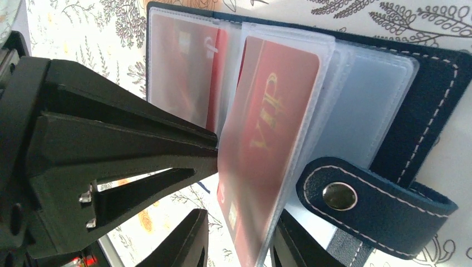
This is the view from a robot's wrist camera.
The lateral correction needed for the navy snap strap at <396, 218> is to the right.
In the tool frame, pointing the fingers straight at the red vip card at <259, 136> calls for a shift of 0.01 m right and 0.03 m up.
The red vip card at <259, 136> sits 0.03 m from the gripper's fingertips.
